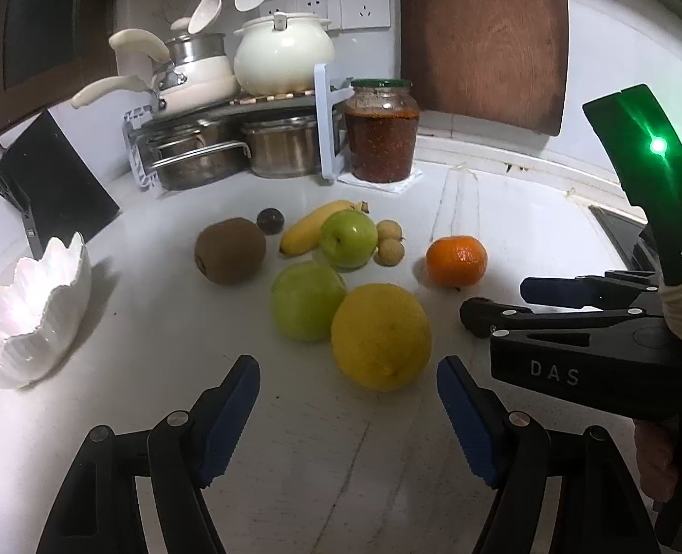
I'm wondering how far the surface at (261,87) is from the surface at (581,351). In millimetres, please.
Roughly 460 mm
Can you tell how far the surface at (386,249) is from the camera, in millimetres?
Roughly 245 mm
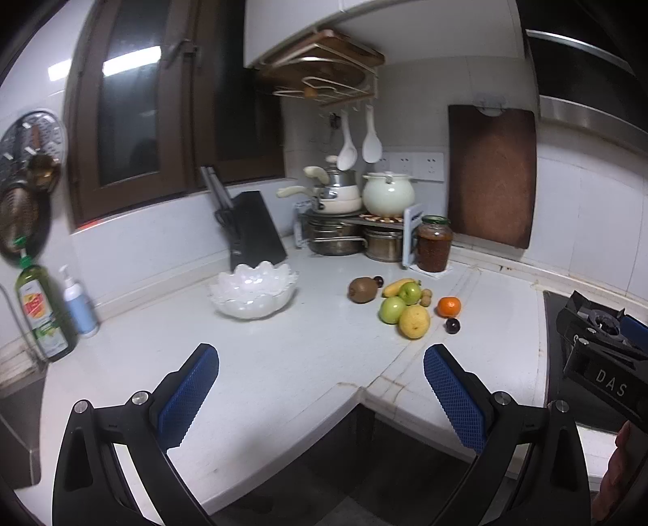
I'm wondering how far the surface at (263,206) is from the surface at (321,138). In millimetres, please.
Roughly 367 mm
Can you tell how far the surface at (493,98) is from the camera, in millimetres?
Roughly 436 mm
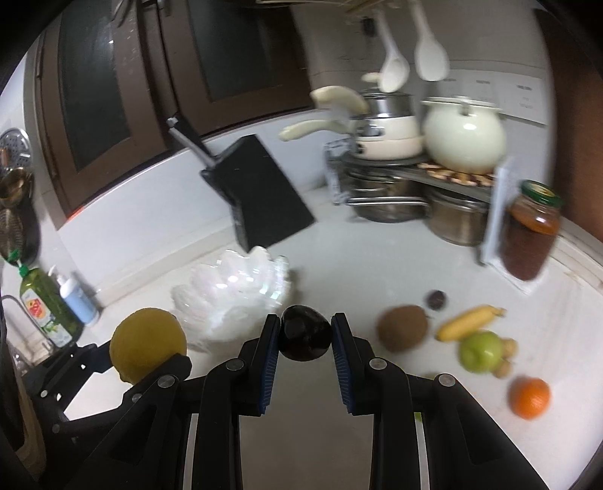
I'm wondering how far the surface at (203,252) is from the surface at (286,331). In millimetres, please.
Roughly 481 mm
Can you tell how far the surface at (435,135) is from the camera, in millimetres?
Roughly 302 mm
